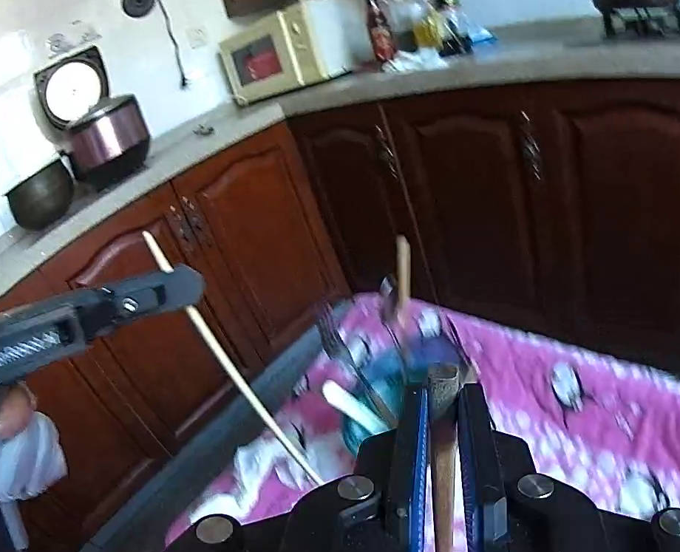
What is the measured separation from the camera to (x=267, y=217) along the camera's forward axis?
4.565 feet

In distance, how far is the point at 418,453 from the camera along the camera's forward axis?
8.9 centimetres

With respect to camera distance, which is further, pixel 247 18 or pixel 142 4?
pixel 247 18

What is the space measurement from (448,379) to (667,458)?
13.54 inches

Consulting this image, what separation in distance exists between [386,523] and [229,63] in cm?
187.9

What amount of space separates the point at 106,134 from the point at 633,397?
1262 millimetres

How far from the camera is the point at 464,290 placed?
127.4 centimetres

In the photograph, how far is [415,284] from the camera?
1.399 meters

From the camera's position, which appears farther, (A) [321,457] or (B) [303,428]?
(B) [303,428]

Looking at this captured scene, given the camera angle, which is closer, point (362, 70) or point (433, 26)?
point (433, 26)

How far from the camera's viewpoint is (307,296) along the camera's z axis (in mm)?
1552

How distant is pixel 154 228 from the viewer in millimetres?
1149

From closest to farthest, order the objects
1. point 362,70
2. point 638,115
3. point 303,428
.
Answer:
point 303,428, point 638,115, point 362,70

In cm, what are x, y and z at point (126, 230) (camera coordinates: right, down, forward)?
(-56.3, -11.7, 109.4)

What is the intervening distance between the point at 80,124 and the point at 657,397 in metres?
1.335

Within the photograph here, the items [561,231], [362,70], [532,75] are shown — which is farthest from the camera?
[362,70]

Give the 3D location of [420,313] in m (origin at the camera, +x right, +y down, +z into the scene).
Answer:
(0.103, 0.048, 0.574)

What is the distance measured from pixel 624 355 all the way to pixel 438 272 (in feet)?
1.891

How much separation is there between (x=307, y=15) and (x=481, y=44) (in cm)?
58.6

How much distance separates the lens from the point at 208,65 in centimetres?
169.1

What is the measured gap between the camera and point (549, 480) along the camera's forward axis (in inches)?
2.92

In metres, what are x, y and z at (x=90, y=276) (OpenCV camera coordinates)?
(-0.643, -0.002, 1.041)

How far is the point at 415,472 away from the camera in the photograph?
0.083 metres
